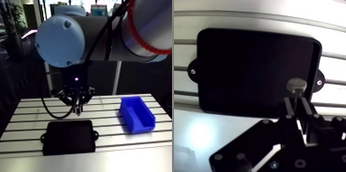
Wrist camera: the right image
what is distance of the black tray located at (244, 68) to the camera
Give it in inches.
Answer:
11.2 inches
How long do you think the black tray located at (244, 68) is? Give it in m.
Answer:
0.232 metres
